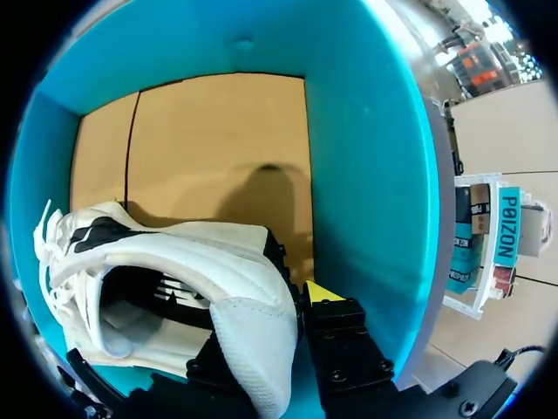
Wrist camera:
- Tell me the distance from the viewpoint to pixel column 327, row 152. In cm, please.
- Close to 14.5 cm.
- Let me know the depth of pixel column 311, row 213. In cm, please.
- It's roughly 18.9 cm from the lens.
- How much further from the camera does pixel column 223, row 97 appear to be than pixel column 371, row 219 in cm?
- 6.5 cm, approximately.
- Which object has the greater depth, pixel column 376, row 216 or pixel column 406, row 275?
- The more distant is pixel column 376, row 216.
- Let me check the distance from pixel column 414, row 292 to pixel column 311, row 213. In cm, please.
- Estimated: 13.6 cm.
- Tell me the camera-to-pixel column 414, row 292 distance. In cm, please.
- Pixel column 414, row 292 sits about 6.2 cm away.
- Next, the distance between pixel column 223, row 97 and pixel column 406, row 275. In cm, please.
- Just about 21.9 cm.
